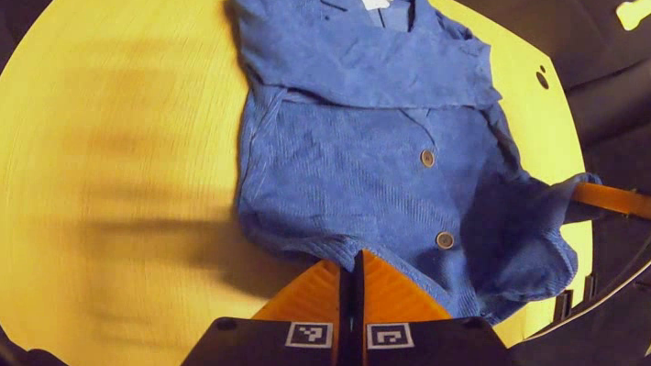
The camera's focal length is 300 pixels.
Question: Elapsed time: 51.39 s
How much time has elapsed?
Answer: 51.39 seconds

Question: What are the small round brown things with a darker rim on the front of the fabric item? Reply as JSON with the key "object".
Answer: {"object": "buttons"}

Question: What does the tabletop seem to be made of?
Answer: Wood or wood laminate

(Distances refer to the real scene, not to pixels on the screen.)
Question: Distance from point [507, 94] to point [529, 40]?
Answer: 30.4 centimeters

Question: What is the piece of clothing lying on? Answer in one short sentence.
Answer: It is lying on a table.

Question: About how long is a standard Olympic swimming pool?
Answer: 50 metres

